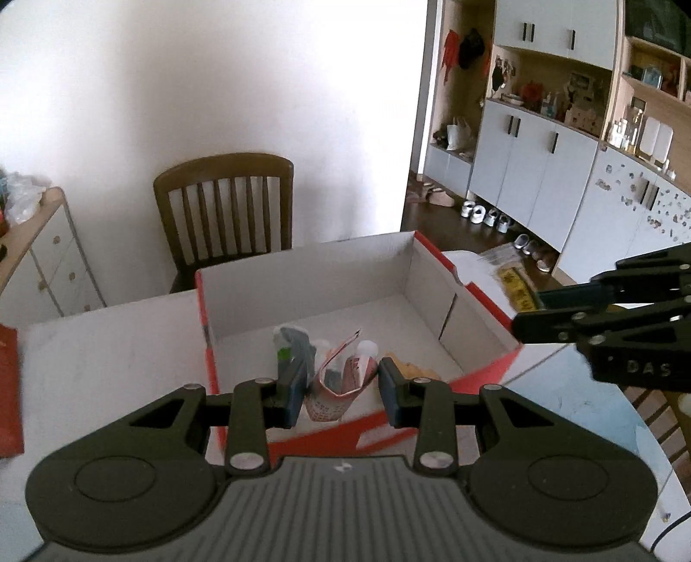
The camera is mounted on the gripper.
Question: In this picture, how far from the camera is the red shoebox at [483, 371]?
A. 0.247 meters
B. 0.529 meters
Answer: A. 0.247 meters

Question: the depth at the crumpled red-and-white packet at [334, 389]?
A. 0.240 meters
B. 0.142 meters
Answer: B. 0.142 meters

Question: Order pixel [527, 287] and pixel [323, 195] by distance to the camera: which is closest?
A. pixel [323, 195]
B. pixel [527, 287]
Answer: B. pixel [527, 287]

Question: whether pixel [122, 299] is farther from the viewer than pixel [464, 197]
A. No
B. Yes
Answer: A. No

